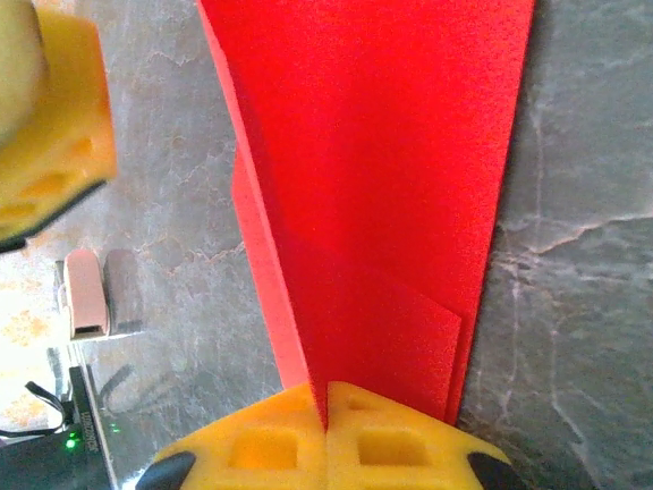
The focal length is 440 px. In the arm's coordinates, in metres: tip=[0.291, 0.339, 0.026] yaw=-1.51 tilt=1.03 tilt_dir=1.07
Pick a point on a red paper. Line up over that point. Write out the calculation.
Red paper: pixel (369, 78)
Spot straight below the gripper: (362, 395)
Gap right in the picture ~ 0.011 m
Gap up in the picture ~ 0.065 m
Picture right, in the arm's axes = (cos(yaw), sin(yaw)) = (cos(-1.51), sin(-1.51)) = (0.061, -0.998)
Picture up, in the arm's axes = (-sin(yaw), cos(yaw)) = (0.998, 0.061)
Move = gap right * picture right + gap up * picture up = 0.011 * (0.061, -0.998) + 0.065 * (0.998, 0.061) = (0.066, -0.007) m
Goal = tip + move = (0.291, 0.339) + (0.066, -0.007) = (0.357, 0.332) m
Distance to move = sqrt(0.066**2 + (-0.007)**2) = 0.066 m
Lined up before the move (within 0.02 m)? 0.066 >= 0.02, so no
